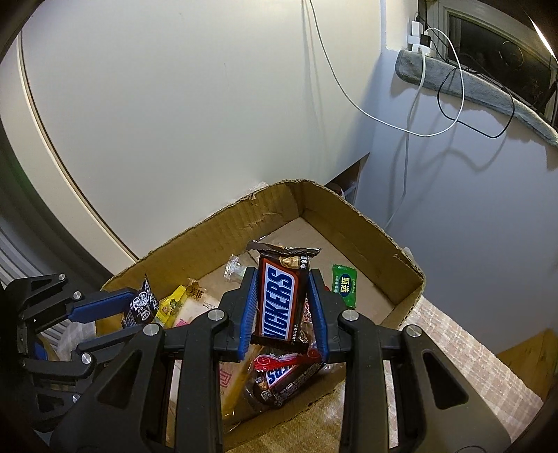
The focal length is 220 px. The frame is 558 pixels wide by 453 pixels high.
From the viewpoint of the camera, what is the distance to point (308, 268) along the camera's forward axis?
0.108m

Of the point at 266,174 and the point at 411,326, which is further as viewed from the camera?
the point at 266,174

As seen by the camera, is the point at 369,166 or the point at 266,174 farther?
the point at 369,166

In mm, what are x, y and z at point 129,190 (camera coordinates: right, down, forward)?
(-173, -33, 201)

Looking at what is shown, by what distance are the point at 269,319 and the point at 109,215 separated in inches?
8.65

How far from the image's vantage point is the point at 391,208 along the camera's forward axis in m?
0.635

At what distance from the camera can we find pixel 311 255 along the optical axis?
109mm

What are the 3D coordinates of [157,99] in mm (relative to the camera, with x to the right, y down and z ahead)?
(-127, -124, 169)

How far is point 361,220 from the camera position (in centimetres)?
17.9

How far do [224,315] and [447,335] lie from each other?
0.723ft

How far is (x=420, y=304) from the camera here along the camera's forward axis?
0.577 feet

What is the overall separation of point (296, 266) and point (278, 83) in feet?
0.871

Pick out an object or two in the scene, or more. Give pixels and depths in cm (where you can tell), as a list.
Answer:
- pale biscuit pack (198,307): 16.1 cm
- yellow packet (171,305): 18.3 cm
- green packet (345,284): 19.1 cm
- clear wrapper (234,270)

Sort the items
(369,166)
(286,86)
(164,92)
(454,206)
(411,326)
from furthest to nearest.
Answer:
(369,166) → (454,206) → (286,86) → (164,92) → (411,326)

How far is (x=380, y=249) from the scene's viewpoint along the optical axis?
6.73 inches

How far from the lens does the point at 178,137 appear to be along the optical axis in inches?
8.38

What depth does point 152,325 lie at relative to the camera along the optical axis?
6.4 centimetres

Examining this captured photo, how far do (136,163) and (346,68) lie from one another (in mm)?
390
